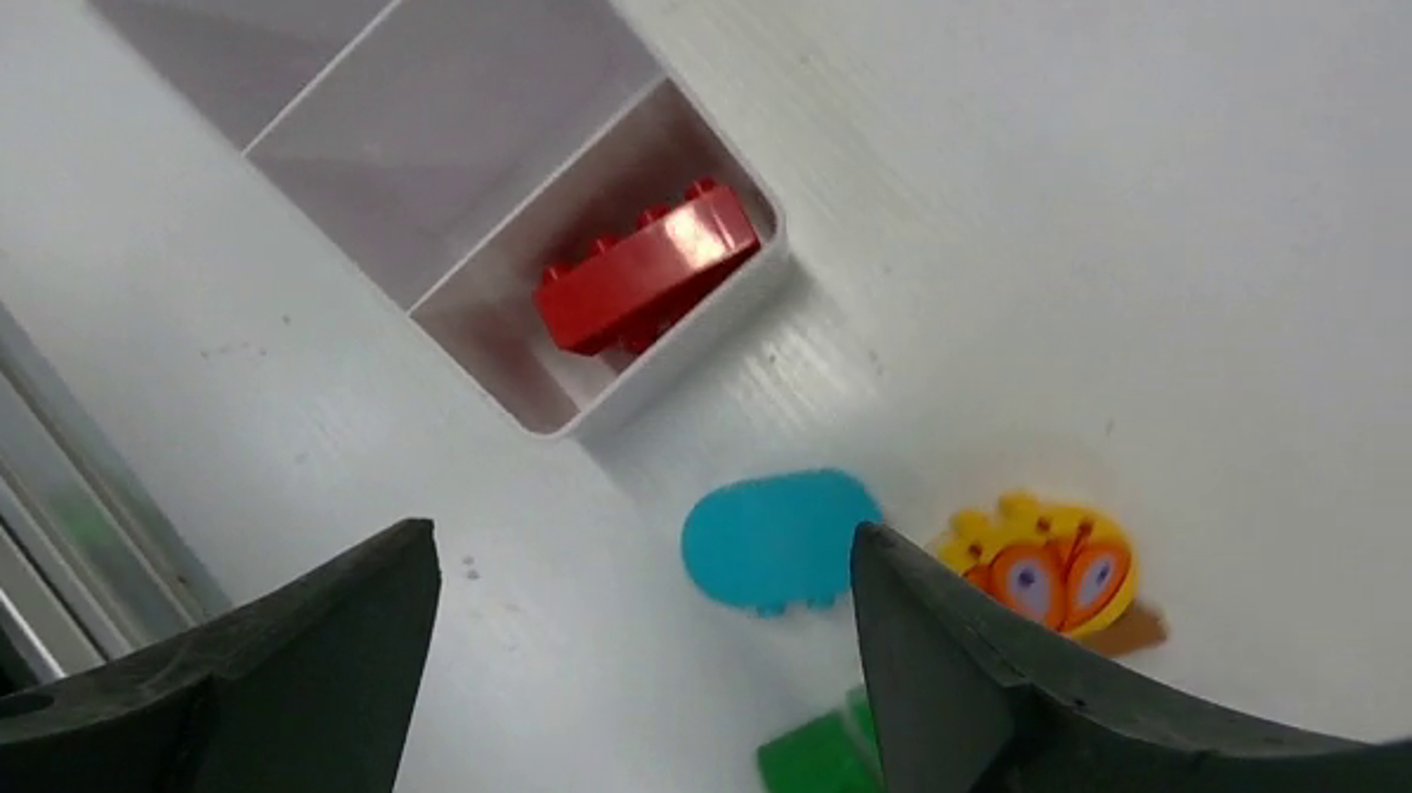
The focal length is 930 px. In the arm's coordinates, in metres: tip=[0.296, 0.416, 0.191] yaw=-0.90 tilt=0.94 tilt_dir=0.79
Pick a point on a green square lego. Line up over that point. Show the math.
Green square lego: at (822, 787)
Where the gripper would land: (737, 514)
Error right in the image ≈ 0.025 m
Error up in the image ≈ -0.088 m
Image right, in the arm's axes = (cos(yaw), sin(yaw)) = (cos(-0.90), sin(-0.90)) = (0.622, -0.783)
Image up, in the arm's axes = (-sin(yaw), cos(yaw)) = (0.783, 0.622)
Move = error right · image right + error up · image up = 0.025 · (0.622, -0.783) + (-0.088) · (0.783, 0.622) = (-0.053, -0.074) m
Target = tip + move = (0.296, 0.416) + (-0.053, -0.074) = (0.243, 0.342) m
Distance to move = √((-0.053)² + (-0.074)²) = 0.091 m
Already lined up (within 0.02 m)? 0.091 ≥ 0.02, so no
